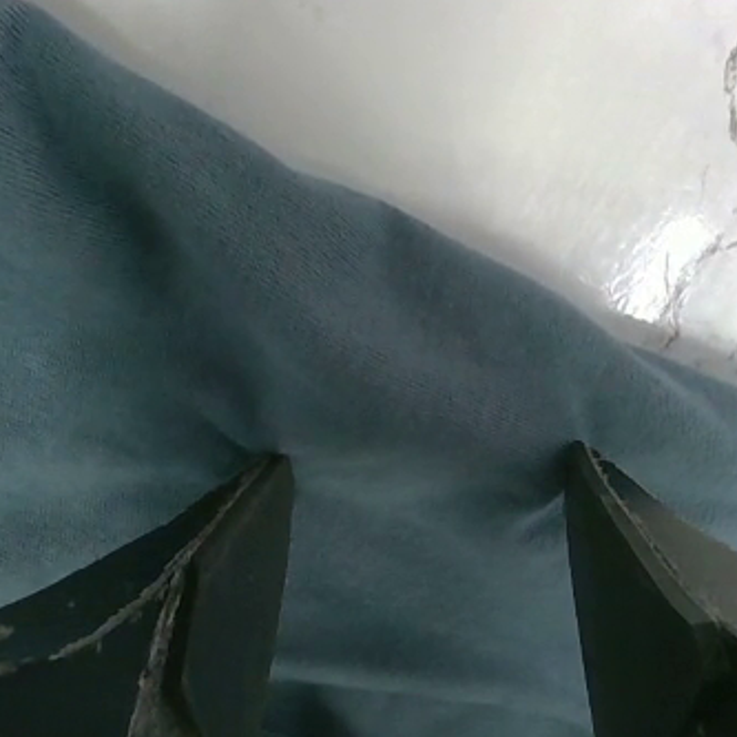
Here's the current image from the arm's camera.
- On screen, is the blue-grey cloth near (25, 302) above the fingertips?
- Yes.
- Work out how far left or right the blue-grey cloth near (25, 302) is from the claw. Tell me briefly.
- For the blue-grey cloth near (25, 302): 56 mm to the left.
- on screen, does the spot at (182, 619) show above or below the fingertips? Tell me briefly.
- In the image, the spot at (182, 619) is below the fingertips.
